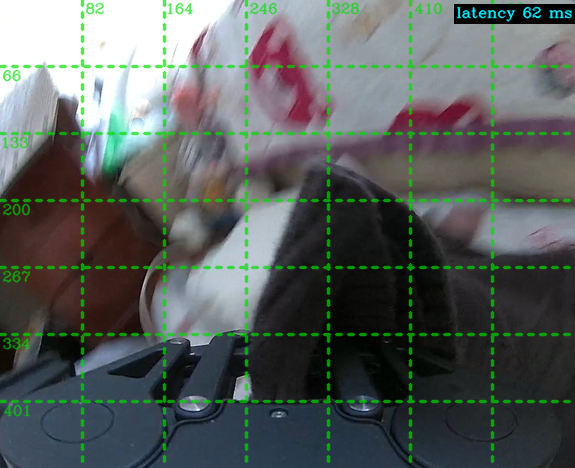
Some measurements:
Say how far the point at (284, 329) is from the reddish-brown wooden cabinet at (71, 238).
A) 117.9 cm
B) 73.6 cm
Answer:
B) 73.6 cm
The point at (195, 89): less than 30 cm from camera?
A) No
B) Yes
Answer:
A) No
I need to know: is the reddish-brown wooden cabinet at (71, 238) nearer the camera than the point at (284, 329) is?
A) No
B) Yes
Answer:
A) No
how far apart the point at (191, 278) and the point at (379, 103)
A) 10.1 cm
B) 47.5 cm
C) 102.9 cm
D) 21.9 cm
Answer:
B) 47.5 cm
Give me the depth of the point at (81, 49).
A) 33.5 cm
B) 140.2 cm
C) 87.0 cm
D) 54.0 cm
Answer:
C) 87.0 cm
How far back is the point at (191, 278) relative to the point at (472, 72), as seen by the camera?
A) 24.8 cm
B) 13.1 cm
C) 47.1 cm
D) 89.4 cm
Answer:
A) 24.8 cm
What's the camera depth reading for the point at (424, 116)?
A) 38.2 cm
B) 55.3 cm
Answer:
A) 38.2 cm
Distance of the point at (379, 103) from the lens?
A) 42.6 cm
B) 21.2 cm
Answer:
A) 42.6 cm
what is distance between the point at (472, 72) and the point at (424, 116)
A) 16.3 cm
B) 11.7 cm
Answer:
B) 11.7 cm
